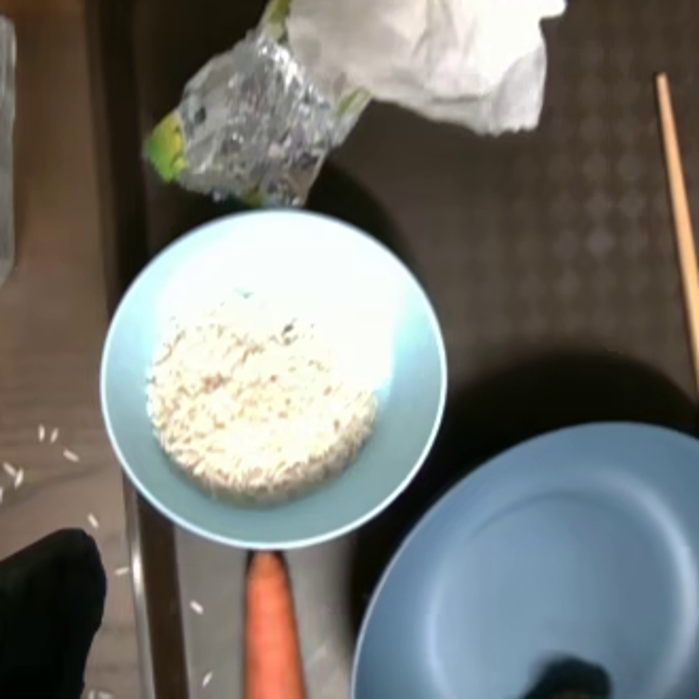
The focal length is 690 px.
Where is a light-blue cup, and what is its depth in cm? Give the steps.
Pixel: (293, 257)
Opposite edges: (100, 379), (445, 379)
Apparent size = 445 - 100 = 345 px
Physical size ≈ 11.9 cm
Distance = focal length * physical size / apparent size = 690 * 11.9 / 345 = 23.8 cm
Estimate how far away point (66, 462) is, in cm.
27.1
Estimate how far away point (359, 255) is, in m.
0.25
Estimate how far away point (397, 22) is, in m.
0.27
